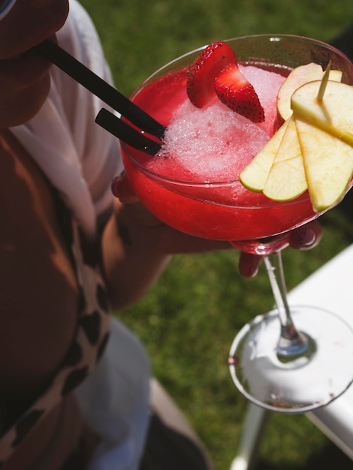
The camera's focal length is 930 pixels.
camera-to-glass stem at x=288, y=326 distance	57 centimeters
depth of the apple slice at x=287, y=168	42 centimeters
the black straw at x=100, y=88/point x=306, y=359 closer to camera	the black straw at x=100, y=88
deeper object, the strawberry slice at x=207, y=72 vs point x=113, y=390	point x=113, y=390
